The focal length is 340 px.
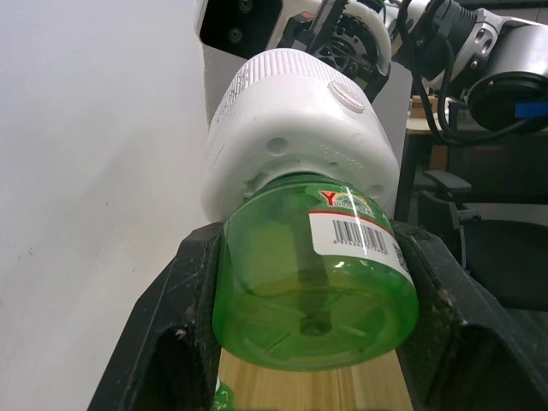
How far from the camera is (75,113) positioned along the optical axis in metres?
0.282

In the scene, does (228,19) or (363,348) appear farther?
(228,19)

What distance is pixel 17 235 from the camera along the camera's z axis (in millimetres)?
226

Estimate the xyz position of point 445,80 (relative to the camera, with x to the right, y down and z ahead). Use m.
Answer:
(0.137, -0.098, 0.263)

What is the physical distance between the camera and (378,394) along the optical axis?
0.341 m

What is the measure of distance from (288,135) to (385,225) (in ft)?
0.107

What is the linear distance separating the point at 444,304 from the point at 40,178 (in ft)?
0.901

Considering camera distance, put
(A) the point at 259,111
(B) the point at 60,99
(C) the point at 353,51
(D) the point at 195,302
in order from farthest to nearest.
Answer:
(B) the point at 60,99
(C) the point at 353,51
(A) the point at 259,111
(D) the point at 195,302

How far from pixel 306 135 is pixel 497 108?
0.247m

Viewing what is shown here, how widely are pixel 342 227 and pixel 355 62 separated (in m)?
0.135

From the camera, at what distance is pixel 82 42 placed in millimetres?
288

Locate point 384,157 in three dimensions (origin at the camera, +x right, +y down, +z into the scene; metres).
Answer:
(0.031, -0.013, 0.092)

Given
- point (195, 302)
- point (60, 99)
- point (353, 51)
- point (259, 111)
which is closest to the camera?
point (195, 302)

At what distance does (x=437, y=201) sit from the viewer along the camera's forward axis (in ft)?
3.023

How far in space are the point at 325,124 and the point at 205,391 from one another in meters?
0.066

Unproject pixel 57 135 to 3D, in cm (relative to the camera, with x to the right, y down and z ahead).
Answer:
(-16.7, -5.5, 26.2)

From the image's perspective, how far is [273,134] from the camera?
0.085 m

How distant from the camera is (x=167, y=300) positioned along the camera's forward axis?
0.063m

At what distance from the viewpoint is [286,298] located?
62mm

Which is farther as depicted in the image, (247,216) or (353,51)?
(353,51)

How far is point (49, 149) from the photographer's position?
25.3 centimetres

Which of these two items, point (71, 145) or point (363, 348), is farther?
point (71, 145)

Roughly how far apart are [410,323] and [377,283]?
0.56 inches
